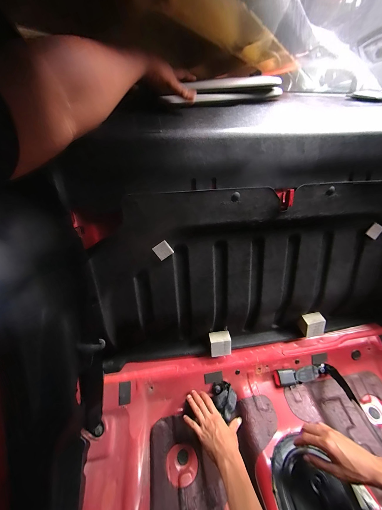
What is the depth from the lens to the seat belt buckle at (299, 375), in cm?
66.1
